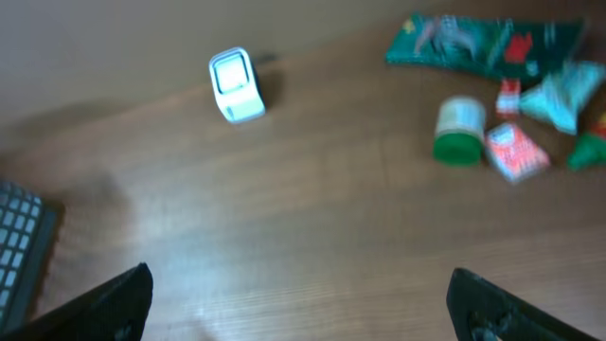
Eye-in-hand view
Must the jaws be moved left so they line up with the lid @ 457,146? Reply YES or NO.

NO

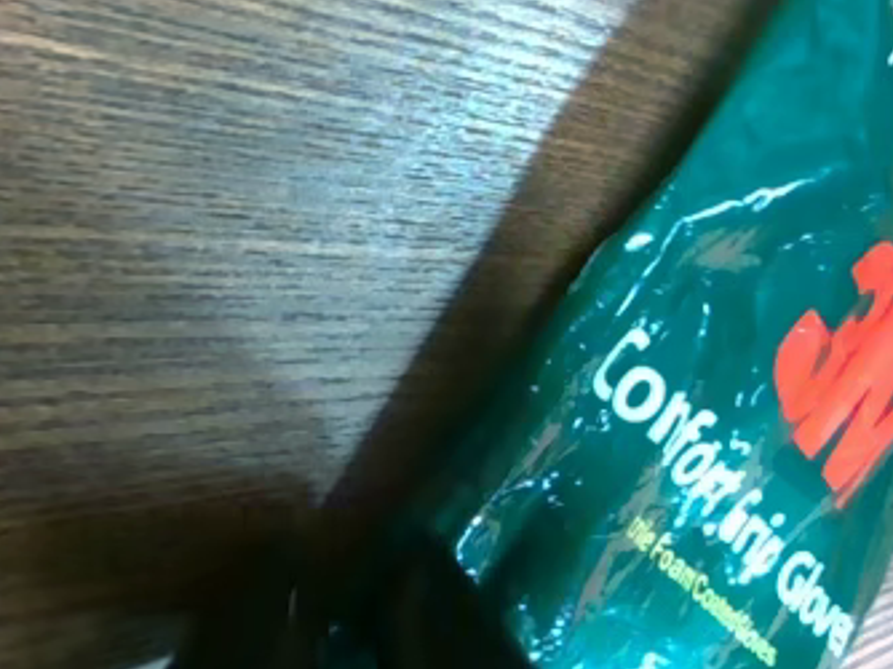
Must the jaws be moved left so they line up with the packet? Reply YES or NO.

NO

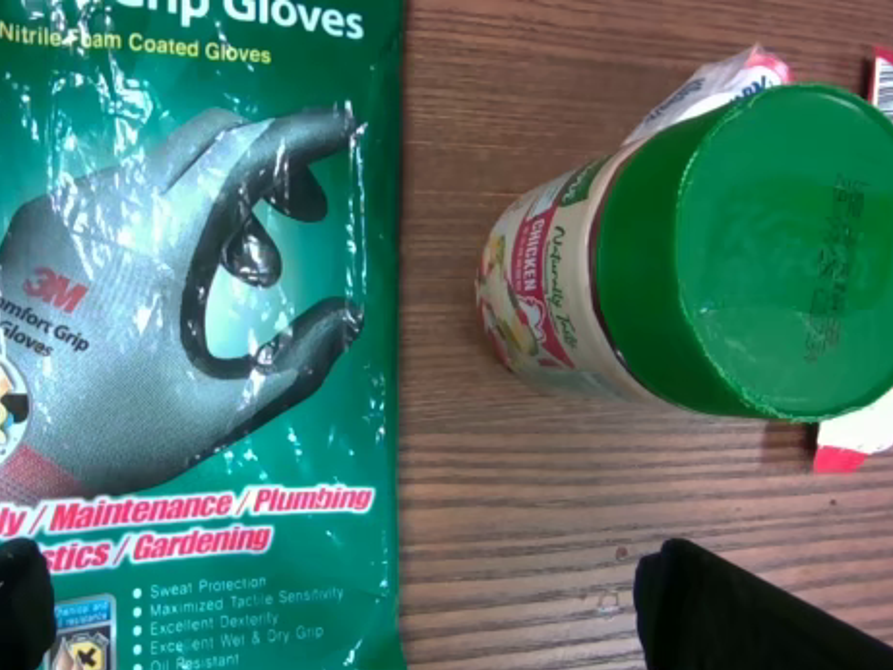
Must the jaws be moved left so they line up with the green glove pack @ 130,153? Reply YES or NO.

YES

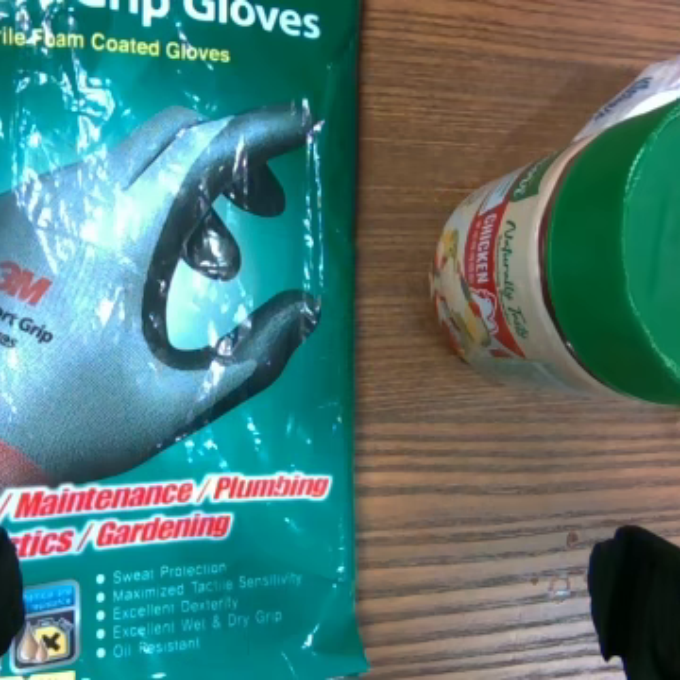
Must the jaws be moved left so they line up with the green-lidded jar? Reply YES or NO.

NO

